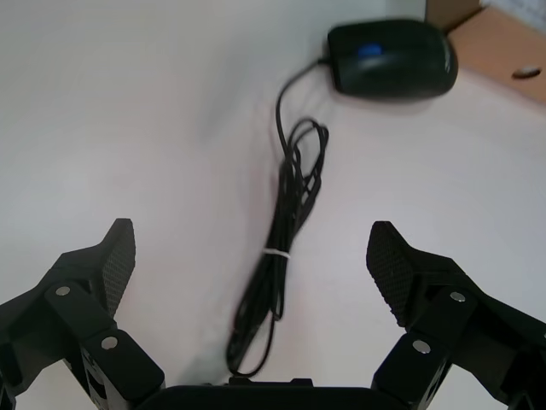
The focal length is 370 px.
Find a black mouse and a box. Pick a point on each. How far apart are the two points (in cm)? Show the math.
Black mouse: pixel (392, 57), depth ≈ 27.8 cm
Box: pixel (524, 61), depth ≈ 31.4 cm
Difference across the image ≈ 13.0 cm
Depth difference = 31.4 - 27.8 = 3.6 cm
Straight-line distance = √(difference across the image² + depth difference²) = √(13.0² + 3.6²) = 13.5 cm
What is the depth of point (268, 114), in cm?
27.5
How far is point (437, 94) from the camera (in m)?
0.299
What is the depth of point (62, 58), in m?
0.245
